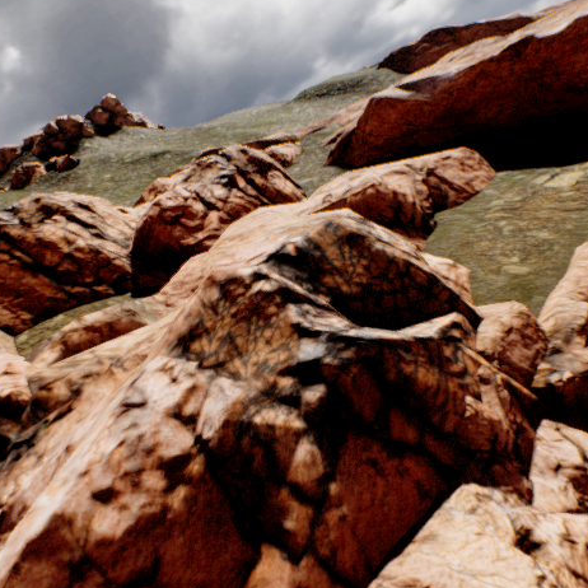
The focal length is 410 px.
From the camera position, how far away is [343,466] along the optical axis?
322 inches

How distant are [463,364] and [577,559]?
14.6 ft

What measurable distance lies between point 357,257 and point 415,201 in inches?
550

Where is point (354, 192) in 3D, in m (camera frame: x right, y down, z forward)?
(3.34, -5.75, 24.64)

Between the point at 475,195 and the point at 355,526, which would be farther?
the point at 475,195

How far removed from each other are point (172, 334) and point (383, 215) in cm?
1641

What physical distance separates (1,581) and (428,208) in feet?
83.9

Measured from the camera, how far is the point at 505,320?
42.4 feet

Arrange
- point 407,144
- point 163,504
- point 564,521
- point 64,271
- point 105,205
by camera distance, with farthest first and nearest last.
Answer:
point 407,144 → point 105,205 → point 64,271 → point 564,521 → point 163,504

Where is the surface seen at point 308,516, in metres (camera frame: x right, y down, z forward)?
(0.26, 4.24, 7.50)

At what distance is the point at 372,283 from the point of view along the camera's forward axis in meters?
12.2

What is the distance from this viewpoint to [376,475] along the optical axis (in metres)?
8.41

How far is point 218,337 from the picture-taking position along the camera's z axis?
10.2 metres

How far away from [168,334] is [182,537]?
5.86 meters

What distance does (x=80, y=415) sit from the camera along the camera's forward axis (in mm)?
13129

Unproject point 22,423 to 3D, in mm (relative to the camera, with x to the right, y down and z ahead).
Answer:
(-10263, 4864, 13998)

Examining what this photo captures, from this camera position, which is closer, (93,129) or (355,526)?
(355,526)

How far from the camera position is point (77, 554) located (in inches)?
250

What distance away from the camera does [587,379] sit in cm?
1158

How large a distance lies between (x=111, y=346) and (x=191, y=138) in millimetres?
62444

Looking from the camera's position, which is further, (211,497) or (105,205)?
(105,205)

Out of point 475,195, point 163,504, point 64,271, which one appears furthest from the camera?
point 475,195

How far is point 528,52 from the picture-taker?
34054 millimetres
